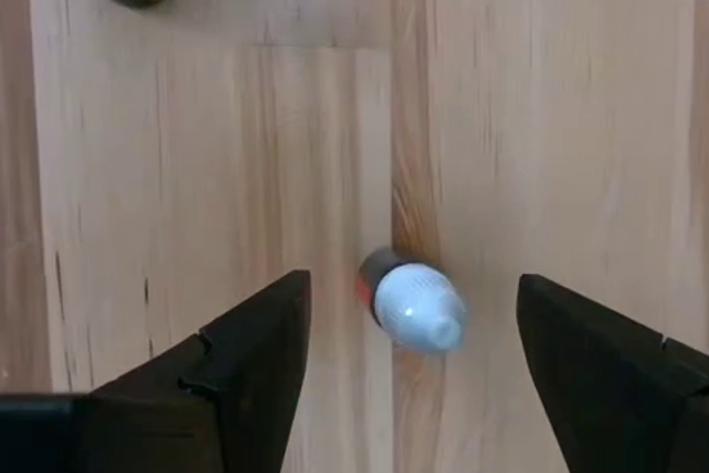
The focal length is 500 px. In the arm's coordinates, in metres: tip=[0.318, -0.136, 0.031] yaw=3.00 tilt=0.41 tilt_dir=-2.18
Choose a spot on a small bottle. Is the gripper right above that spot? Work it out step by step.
Small bottle: pixel (408, 293)
Spot straight below the gripper: (424, 298)
Gap right in the image ≈ -0.005 m
Gap up in the image ≈ 0.002 m
Image right, in the arm's axes = (cos(yaw), sin(yaw)) = (cos(3.00), sin(3.00)) = (-0.990, 0.141)
Image up, in the arm's axes = (-sin(yaw), cos(yaw)) = (-0.141, -0.990)
Move = gap right × image right + gap up × image up = -0.005 × (-0.990, 0.141) + 0.002 × (-0.141, -0.990) = (0.005, -0.003) m
Target = tip + move = (0.318, -0.136) + (0.005, -0.003) = (0.323, -0.139) m
Distance to move = √(0.005² + (-0.003)²) = 0.006 m
Lined up (within 0.02 m)? 0.006 < 0.02, so yes
